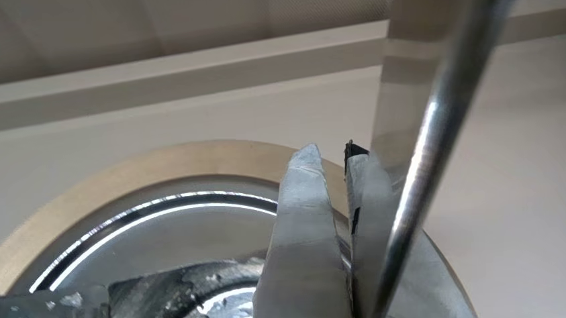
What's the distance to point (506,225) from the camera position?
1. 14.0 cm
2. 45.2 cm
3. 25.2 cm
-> 3. 25.2 cm
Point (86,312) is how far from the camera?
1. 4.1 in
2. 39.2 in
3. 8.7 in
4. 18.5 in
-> 3. 8.7 in
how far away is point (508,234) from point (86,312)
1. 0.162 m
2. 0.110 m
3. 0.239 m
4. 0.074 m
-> 3. 0.239 m
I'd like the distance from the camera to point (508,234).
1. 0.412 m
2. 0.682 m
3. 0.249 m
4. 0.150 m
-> 3. 0.249 m
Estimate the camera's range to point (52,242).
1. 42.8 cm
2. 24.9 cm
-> 2. 24.9 cm
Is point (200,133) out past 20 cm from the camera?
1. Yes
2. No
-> 1. Yes
